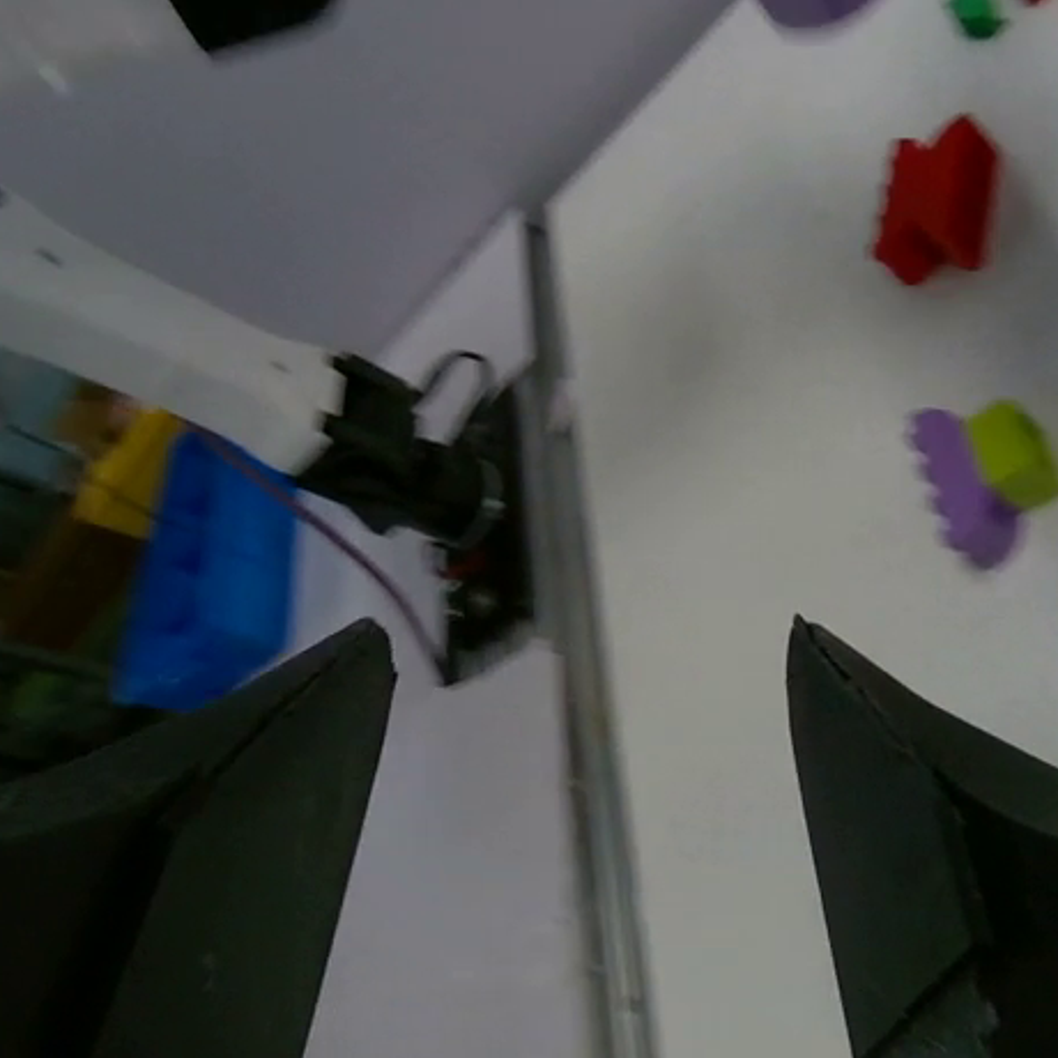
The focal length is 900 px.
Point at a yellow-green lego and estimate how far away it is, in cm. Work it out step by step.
Position in the image: (1020, 465)
Endpoints: (989, 408), (1039, 507)
Apparent size = √((1039 - 989)² + (507 - 408)²) = 111 px
True size ≈ 4.2 cm
Depth = focal length × true size / apparent size = 900 × 4.2 / 111 = 34.1 cm
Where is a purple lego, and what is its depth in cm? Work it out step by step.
Position in the image: (983, 525)
Endpoints: (913, 417), (1002, 559)
Apparent size = √((1002 - 913)² + (559 - 417)²) = 168 px
True size ≈ 6.7 cm
Depth = focal length × true size / apparent size = 900 × 6.7 / 168 = 35.9 cm
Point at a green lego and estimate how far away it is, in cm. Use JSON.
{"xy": [974, 5], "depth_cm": 43.9}
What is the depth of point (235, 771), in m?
0.090
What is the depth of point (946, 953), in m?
0.079
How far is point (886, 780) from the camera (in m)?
0.096
